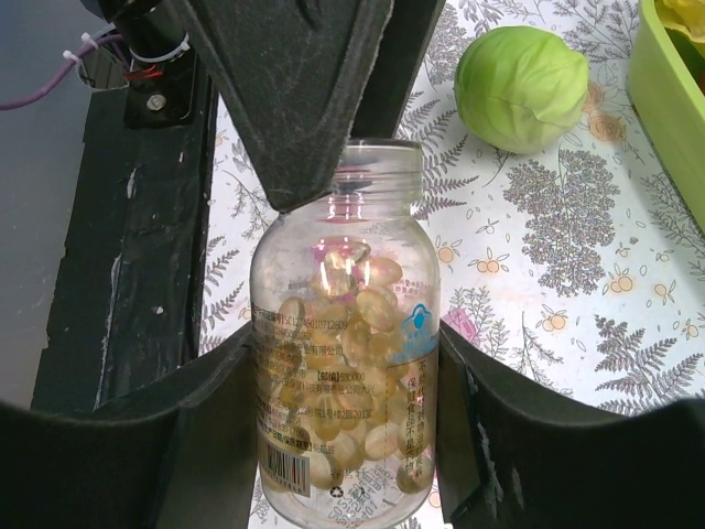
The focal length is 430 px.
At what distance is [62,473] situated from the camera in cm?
4.6

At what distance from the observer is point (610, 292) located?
31.5 cm

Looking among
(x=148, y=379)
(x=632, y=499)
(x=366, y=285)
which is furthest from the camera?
(x=148, y=379)

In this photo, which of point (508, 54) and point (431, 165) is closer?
point (508, 54)

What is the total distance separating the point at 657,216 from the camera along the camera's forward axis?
333 mm

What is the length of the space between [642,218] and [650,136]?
7.4 centimetres

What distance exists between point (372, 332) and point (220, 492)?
0.150 feet

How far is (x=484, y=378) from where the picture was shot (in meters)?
0.090

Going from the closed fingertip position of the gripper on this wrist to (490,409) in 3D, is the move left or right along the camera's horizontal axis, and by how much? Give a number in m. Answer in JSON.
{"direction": "right", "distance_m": 0.026}

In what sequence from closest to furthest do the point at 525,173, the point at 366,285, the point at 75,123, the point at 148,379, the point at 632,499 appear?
the point at 632,499 < the point at 366,285 < the point at 148,379 < the point at 525,173 < the point at 75,123

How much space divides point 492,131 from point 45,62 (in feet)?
1.591

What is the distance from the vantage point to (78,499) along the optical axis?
0.049 m

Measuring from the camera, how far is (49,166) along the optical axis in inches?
16.38

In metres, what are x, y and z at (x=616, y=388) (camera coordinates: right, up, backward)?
(0.179, -0.081, -0.291)

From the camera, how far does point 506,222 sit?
0.345 m

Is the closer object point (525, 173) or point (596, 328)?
point (596, 328)

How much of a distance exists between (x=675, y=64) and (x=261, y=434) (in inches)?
13.71

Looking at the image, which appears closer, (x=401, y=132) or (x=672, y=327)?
(x=672, y=327)

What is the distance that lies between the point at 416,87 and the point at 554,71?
0.143 metres

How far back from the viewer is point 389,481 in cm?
10.3

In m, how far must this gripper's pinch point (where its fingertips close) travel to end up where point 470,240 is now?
0.219

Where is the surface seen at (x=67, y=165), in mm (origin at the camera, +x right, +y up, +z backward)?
(-276, 100, -414)

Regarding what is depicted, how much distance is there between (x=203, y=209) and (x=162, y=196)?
4.4cm

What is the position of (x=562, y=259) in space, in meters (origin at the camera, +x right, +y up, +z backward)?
(0.160, 0.007, -0.328)

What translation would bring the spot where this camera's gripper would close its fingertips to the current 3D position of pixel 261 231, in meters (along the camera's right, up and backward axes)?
(-0.075, 0.050, -0.215)

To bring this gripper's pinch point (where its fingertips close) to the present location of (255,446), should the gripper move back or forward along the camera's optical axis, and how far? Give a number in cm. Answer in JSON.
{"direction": "back", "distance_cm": 3.2}

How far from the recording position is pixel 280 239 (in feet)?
0.335
